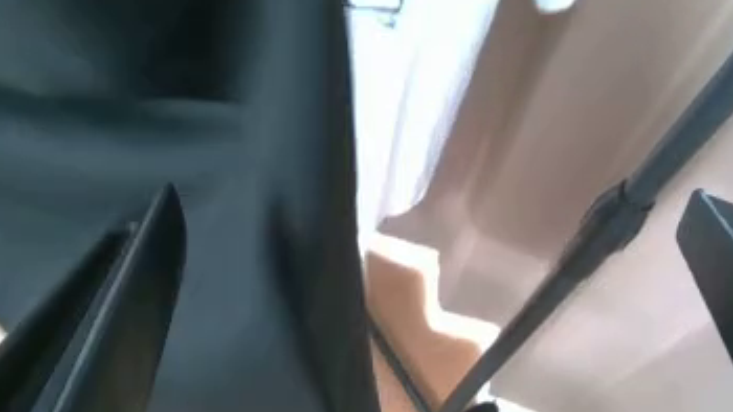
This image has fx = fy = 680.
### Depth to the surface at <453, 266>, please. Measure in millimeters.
around 1154 millimetres

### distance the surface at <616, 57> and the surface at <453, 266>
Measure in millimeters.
around 543 millimetres

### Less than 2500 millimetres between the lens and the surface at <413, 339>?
yep

